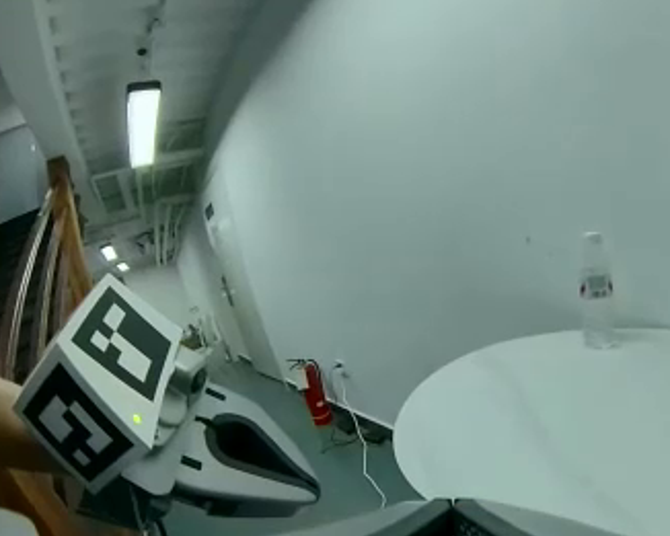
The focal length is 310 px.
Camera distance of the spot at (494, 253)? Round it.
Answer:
0.77 metres
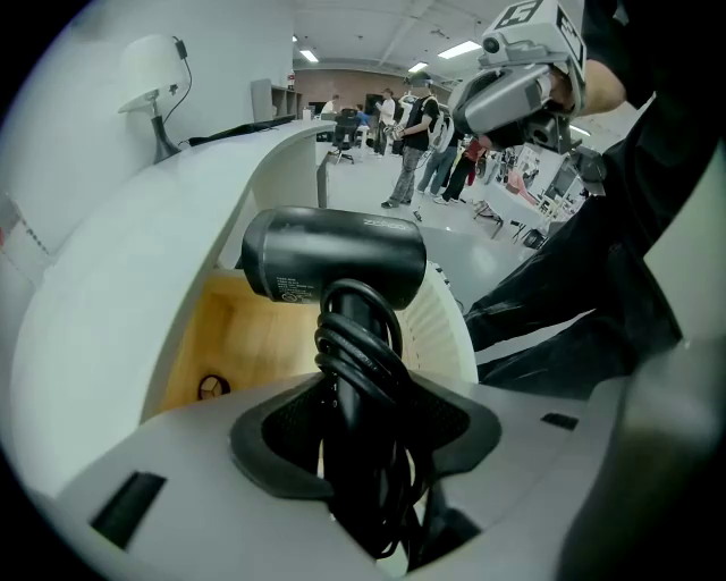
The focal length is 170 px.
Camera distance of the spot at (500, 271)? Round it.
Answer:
1.32 metres
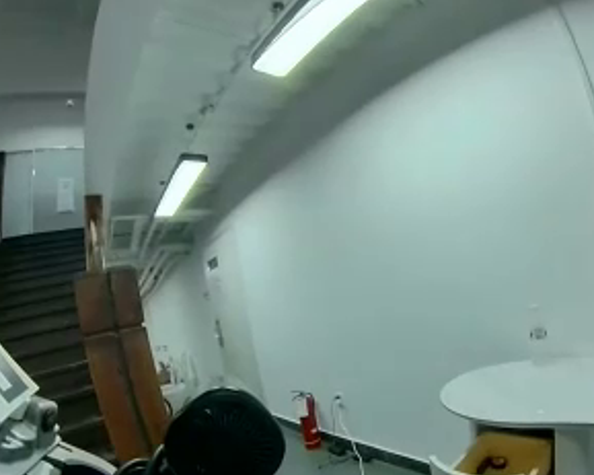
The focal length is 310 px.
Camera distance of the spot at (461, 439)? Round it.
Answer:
1.16 metres
